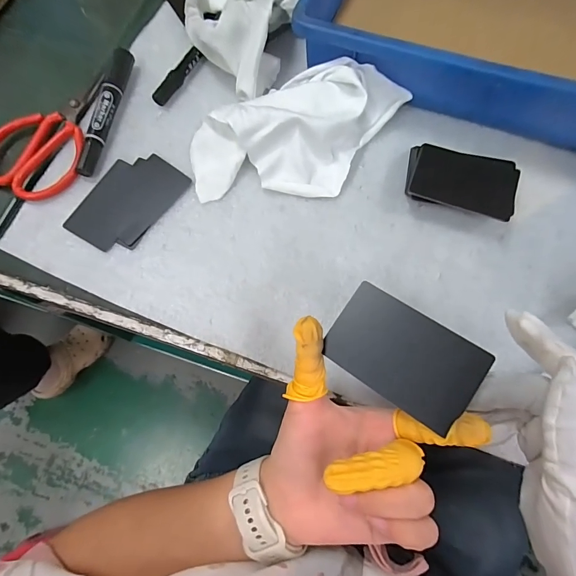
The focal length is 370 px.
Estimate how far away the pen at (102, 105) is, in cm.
36.4
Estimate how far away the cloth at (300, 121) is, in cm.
33.7
